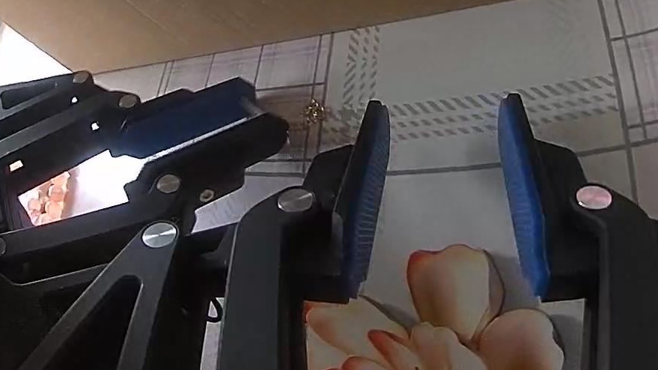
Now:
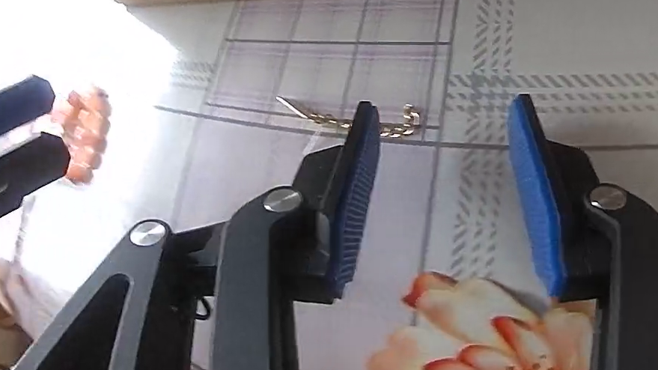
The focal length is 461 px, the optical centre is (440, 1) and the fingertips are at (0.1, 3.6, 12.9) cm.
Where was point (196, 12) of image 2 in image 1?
[137, 75]
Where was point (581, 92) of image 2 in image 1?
[436, 117]
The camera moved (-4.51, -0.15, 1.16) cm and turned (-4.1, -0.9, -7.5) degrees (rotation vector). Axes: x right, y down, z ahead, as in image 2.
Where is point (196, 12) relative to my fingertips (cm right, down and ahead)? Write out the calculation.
In image 1: (137, 75)
Lens distortion: too large to triangulate
Estimated depth ~ 19.4 cm
Right of the camera ~ -11.4 cm
Down from the camera ~ 0.5 cm
From the fingertips = (right, down, depth) - fingertips = (-11.4, 0.5, 19.4) - (0.1, 3.6, 12.9) = (-11.5, -3.1, 6.5) cm
Is that point where the fingertips would close? no
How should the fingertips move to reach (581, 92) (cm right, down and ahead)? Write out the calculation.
In image 1: (436, 117)
Lens distortion: small
With the camera's turn undone = (436, 117) rotated by (4.1, 0.9, 7.5) degrees = (430, 82)
Shift in x = 430 - 581 = -151 px
Pixels from centre = 430 - 440 = -10 px
Depth = (focal length * move right - pixels from centre * move ahead) / shift = (461 * (-4.51) - (-10) * 1.16) / (-151) = (-2079.11 - (-11.6)) / (-151) = -2067.51 / (-151) = 13.7 cm
Right of the camera ~ 4.4 cm
Down from the camera ~ 2.8 cm
From the fingertips = (right, down, depth) - fingertips = (4.4, 2.8, 13.7) - (0.1, 3.6, 12.9) = (4.3, -0.8, 0.8) cm
Is that point where the fingertips would close? maybe
